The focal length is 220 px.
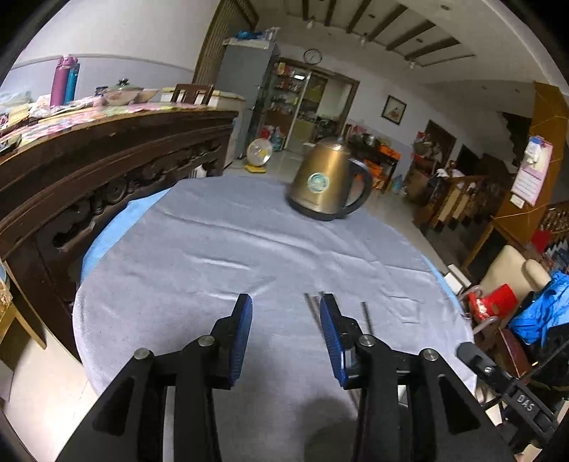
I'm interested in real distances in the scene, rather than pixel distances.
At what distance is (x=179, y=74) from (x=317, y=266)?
231.5cm

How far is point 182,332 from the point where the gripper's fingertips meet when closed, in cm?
17.4

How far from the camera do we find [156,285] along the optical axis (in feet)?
0.880

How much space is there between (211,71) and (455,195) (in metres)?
3.797

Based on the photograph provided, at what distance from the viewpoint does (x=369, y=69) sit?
3.184 m

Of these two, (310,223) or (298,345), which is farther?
(310,223)

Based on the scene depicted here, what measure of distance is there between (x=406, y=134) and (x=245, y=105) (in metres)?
3.663

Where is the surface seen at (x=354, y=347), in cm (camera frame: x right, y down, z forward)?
(2.4, 3.5, 6.6)

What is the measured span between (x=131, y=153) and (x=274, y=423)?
20.09 inches

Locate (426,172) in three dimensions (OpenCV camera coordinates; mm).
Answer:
(3354, -1682, 4157)

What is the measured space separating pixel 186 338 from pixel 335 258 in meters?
0.332

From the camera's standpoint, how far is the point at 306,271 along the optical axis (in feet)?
1.293

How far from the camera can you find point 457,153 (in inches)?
150.59

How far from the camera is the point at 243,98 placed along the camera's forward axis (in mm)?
1980

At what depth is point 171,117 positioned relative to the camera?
42.2 cm

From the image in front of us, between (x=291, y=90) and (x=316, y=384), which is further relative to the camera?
(x=291, y=90)

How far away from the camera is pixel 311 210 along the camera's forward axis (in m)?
0.583

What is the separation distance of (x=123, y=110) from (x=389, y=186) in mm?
4940

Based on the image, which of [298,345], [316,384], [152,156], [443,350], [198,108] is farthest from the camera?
[198,108]

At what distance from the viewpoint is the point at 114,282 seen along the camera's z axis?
9.41 inches

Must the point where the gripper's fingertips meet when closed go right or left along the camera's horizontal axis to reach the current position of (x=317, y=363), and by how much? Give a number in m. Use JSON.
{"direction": "right", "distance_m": 0.044}

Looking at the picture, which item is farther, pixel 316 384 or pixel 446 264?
pixel 446 264

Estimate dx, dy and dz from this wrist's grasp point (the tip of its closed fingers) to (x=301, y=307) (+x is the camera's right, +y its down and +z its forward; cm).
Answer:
(2.7, 6.2, 19.1)

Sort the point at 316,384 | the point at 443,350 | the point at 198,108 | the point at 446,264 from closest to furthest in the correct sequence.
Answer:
the point at 316,384 < the point at 443,350 < the point at 198,108 < the point at 446,264

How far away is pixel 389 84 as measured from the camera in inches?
130.04

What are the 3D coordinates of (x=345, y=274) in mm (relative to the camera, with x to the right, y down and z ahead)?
(121, 61, 417)

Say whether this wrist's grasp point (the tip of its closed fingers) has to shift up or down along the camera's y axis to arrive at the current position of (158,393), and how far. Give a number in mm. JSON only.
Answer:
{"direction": "down", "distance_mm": 19}
